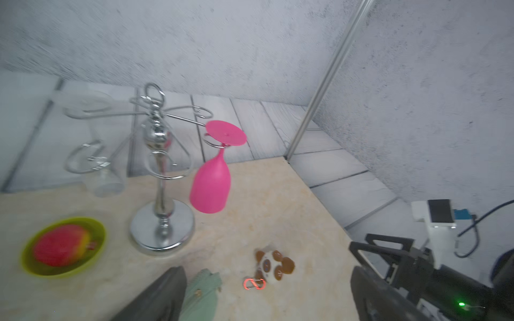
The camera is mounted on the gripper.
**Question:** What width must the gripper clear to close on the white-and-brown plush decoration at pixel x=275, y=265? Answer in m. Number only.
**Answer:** 0.103

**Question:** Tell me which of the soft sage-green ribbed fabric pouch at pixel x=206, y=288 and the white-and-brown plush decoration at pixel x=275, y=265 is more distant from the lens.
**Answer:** white-and-brown plush decoration

